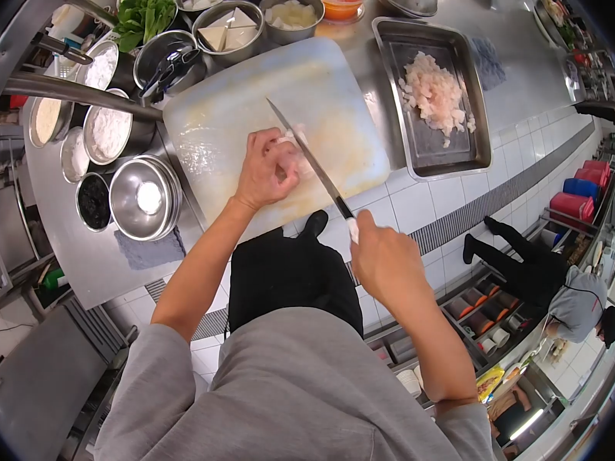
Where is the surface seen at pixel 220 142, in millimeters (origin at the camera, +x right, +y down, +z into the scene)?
(-167, -170, 413)

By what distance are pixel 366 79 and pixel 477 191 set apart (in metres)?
1.46

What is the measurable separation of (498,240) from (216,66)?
6.888ft

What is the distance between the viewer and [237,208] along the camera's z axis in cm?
38.6

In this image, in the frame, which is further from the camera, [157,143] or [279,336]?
[157,143]

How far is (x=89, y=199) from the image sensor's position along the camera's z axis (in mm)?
357

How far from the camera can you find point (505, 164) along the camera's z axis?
1.34m

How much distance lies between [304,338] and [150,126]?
20.64 inches

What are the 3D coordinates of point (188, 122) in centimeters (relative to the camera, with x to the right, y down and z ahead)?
(-23.5, -21.5, 39.3)

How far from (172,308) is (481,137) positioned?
2.482 ft

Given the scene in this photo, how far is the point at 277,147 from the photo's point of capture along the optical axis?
0.32m

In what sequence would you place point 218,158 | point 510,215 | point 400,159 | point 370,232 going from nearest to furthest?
point 370,232
point 218,158
point 400,159
point 510,215

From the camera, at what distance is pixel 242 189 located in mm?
385

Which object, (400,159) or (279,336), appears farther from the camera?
(400,159)

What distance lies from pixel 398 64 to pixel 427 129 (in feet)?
0.55

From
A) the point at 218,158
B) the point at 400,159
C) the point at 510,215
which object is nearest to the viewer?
the point at 218,158

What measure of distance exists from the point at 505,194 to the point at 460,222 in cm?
55.3

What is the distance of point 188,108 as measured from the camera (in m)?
0.38

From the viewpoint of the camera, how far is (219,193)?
1.444ft

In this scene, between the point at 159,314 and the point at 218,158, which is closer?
the point at 159,314

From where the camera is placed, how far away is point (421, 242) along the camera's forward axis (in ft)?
5.12

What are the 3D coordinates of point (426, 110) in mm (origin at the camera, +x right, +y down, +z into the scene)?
(267, -262, 426)

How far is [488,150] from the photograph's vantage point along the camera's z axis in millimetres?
457
